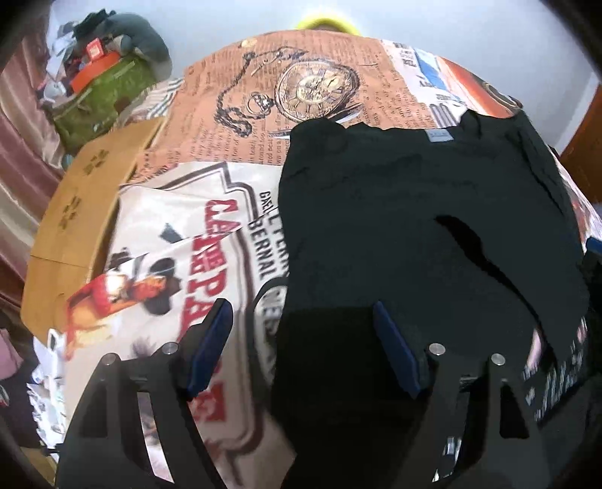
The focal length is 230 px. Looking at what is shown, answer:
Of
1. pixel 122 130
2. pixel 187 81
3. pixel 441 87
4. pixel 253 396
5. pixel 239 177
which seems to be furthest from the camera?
pixel 122 130

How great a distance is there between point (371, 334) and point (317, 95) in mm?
317

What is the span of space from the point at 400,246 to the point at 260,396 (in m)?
0.12

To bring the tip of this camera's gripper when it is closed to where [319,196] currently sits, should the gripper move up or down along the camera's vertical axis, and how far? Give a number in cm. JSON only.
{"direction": "up", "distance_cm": 6.9}

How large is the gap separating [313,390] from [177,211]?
218 millimetres

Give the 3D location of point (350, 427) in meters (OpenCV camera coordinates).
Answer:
(0.023, 0.087, 0.082)

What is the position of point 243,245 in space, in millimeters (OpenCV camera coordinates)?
(-48, 1, 184)

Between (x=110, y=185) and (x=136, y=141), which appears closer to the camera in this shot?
(x=110, y=185)

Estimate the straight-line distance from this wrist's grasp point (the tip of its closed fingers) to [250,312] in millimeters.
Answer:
36

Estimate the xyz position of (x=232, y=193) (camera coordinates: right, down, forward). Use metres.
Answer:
(-0.078, -0.057, 0.248)

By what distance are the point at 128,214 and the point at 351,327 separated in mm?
254

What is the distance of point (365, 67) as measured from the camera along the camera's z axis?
0.29m

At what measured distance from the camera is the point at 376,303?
11.0 cm

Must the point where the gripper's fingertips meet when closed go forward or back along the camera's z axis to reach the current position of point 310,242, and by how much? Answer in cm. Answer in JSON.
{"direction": "forward", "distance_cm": 2.2}

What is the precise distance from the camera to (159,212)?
21.8cm

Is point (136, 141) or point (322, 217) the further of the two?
point (136, 141)

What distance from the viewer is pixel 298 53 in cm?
29.9

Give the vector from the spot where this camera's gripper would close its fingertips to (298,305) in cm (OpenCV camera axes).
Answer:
(-0.2, 0.1, 0.1)

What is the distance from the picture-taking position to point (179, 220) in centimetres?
22.3

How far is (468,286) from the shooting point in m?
0.11

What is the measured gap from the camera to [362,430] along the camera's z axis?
8.0 cm

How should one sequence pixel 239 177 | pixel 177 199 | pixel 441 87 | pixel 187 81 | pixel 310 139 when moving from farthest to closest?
1. pixel 187 81
2. pixel 441 87
3. pixel 239 177
4. pixel 177 199
5. pixel 310 139

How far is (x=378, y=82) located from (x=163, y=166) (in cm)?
32.5

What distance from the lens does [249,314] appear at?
140 millimetres

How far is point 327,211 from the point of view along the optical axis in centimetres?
15.7

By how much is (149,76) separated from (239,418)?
1552 mm

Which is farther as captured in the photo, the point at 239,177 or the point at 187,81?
the point at 187,81
